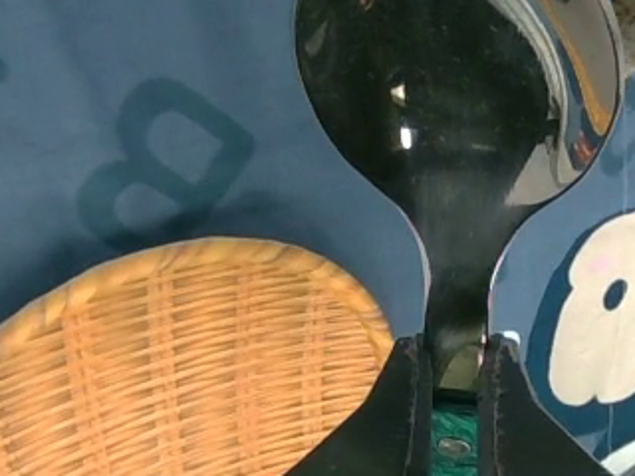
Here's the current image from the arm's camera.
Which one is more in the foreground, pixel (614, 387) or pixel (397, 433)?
Pixel (397, 433)
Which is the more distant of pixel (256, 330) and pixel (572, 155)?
Pixel (256, 330)
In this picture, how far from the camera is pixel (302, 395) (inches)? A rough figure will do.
13 inches
